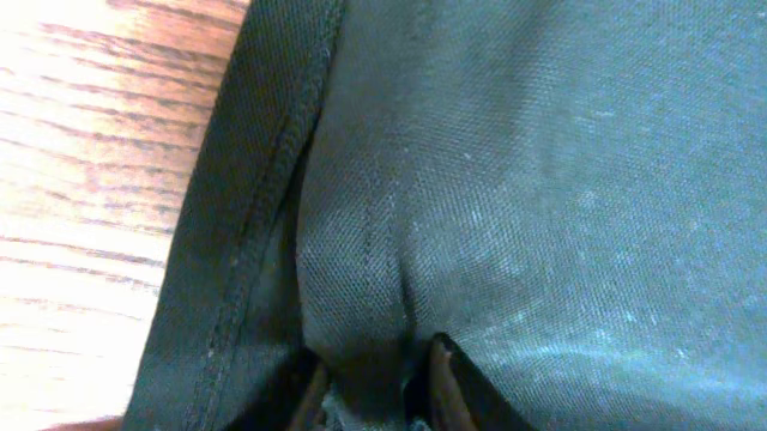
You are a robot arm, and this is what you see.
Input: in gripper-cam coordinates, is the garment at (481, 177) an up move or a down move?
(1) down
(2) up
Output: (2)
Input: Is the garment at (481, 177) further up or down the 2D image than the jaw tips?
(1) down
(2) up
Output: (2)
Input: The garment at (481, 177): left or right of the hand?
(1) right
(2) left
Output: (1)
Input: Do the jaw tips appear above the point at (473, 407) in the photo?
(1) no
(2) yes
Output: (2)
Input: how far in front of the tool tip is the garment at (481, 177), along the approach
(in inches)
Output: 0.5 inches
